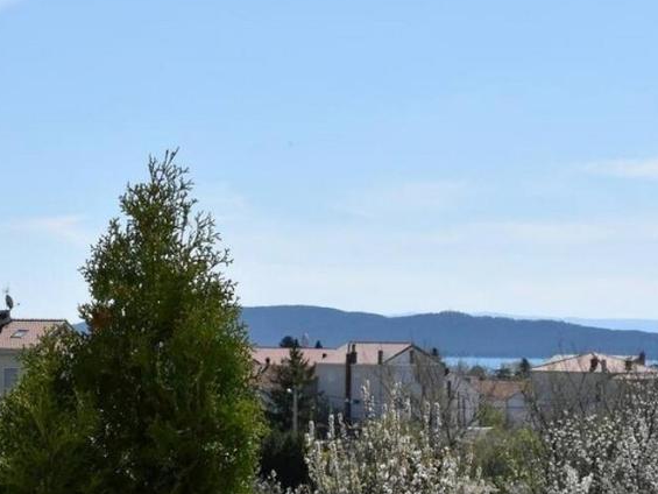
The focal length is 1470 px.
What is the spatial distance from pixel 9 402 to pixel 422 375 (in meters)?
33.2

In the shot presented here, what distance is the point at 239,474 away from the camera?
8622mm

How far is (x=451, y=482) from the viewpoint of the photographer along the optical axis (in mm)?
23452

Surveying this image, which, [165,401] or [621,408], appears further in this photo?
[621,408]

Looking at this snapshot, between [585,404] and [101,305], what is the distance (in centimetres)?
2840

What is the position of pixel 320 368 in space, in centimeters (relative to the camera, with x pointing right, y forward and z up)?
(-40, 7114, -582)

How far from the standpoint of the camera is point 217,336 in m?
8.72

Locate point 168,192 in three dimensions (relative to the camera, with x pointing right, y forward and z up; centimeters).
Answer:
(-98, 899, 33)

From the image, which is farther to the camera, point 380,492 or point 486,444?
point 486,444

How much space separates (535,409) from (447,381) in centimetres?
489

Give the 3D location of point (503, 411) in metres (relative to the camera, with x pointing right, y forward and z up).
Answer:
(6.67, 56.86, -6.28)

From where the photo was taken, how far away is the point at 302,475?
43.7m

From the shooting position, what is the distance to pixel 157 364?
28.4 feet

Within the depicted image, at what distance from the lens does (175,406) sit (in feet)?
28.0

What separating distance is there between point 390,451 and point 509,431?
20.5 meters

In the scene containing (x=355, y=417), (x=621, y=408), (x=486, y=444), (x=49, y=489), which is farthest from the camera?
(x=355, y=417)

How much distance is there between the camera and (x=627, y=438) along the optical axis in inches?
1091

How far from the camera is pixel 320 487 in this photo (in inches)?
994

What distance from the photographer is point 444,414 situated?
109 feet

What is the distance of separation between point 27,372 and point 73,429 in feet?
2.45

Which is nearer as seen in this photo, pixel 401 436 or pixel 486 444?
pixel 401 436

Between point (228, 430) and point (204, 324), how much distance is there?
0.63 m

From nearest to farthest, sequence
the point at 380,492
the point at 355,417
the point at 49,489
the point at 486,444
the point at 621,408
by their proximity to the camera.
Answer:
1. the point at 49,489
2. the point at 380,492
3. the point at 621,408
4. the point at 486,444
5. the point at 355,417
